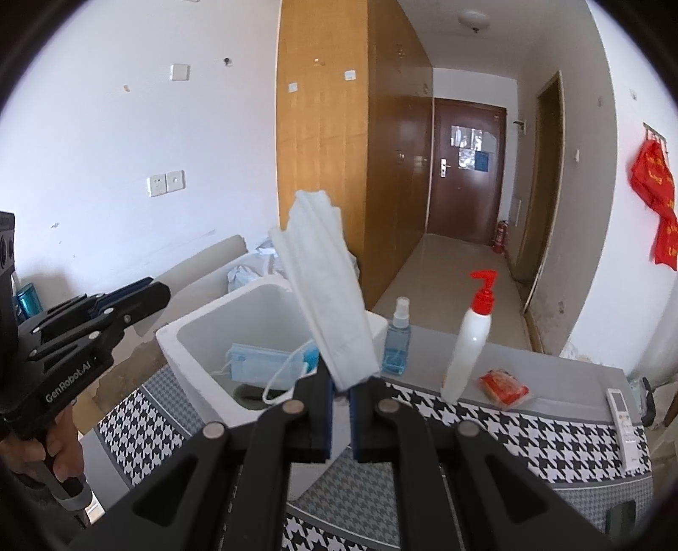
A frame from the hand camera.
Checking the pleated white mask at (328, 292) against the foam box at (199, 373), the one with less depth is the pleated white mask.
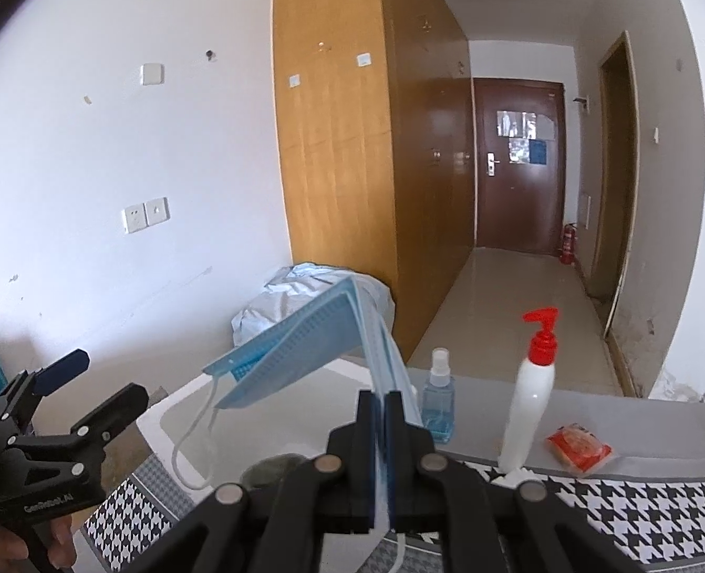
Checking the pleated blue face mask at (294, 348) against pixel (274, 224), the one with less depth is the pleated blue face mask at (294, 348).
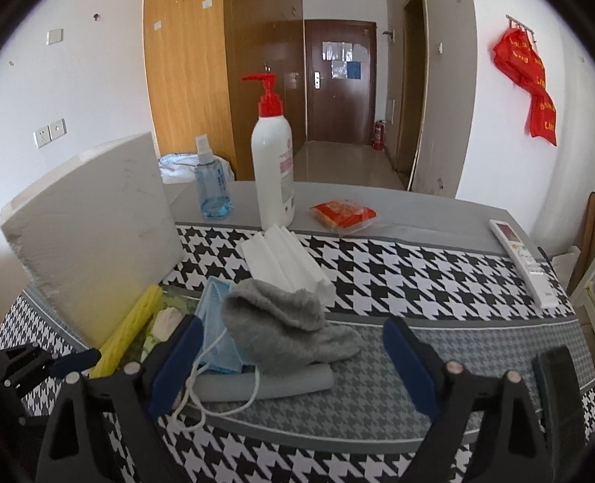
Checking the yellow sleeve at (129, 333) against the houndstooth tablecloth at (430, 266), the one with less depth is the yellow sleeve.
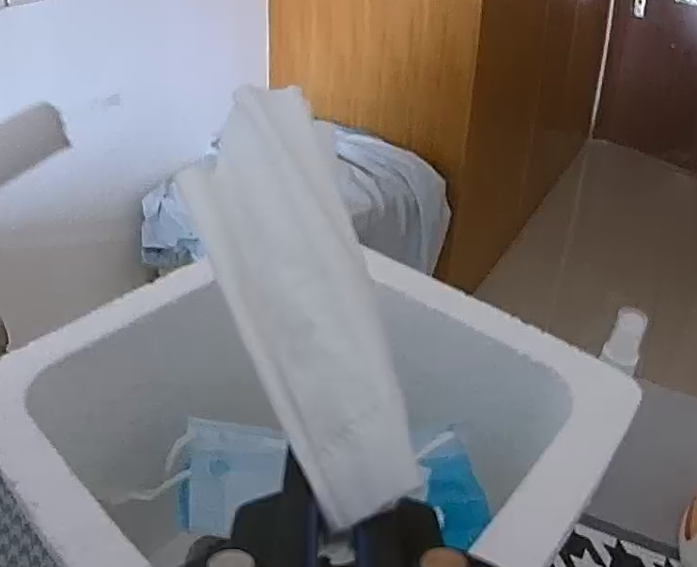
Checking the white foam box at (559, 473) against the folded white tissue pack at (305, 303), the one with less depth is the folded white tissue pack.
